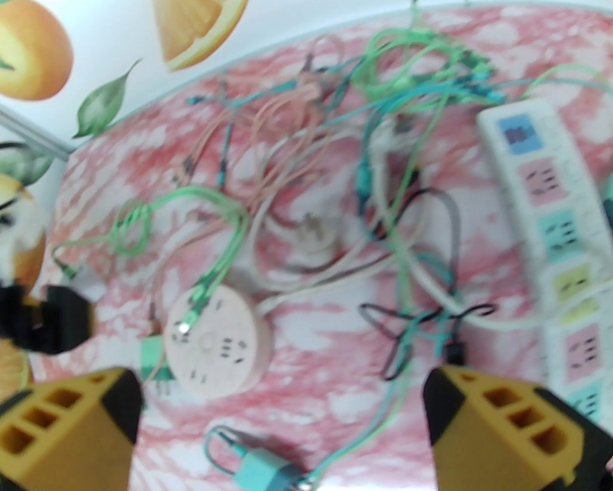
Looking at this photo, is the white power strip at (554, 205) farther from the camera than the round pink socket at (217, 341)? Return a boolean. -> False
distance from the white power strip at (554, 205) to the round pink socket at (217, 341)? In centimeters, please. Number only. -> 28.2
Say whether the spot at (7, 222) sits closer to the lens than the spot at (248, 103) does. Return a boolean. -> True
Which object lies further away from the lens, the spot at (145, 314) or the spot at (519, 125)? -> spot at (145, 314)
